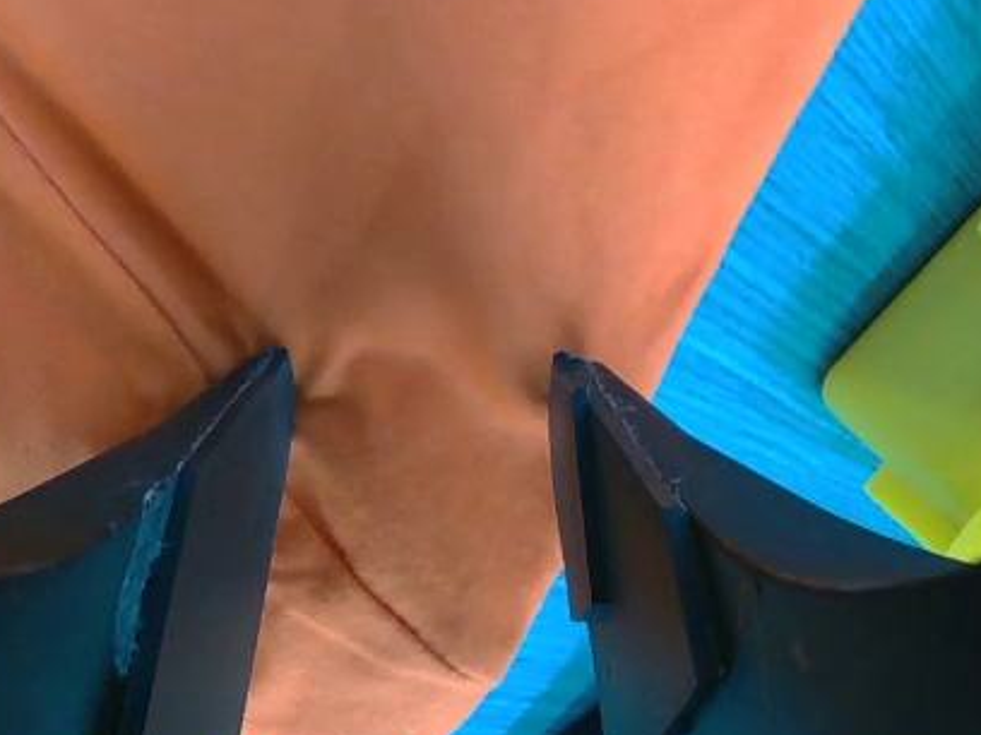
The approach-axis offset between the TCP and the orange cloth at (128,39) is 9 millimetres.
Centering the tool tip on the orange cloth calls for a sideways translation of 33 millimetres left.
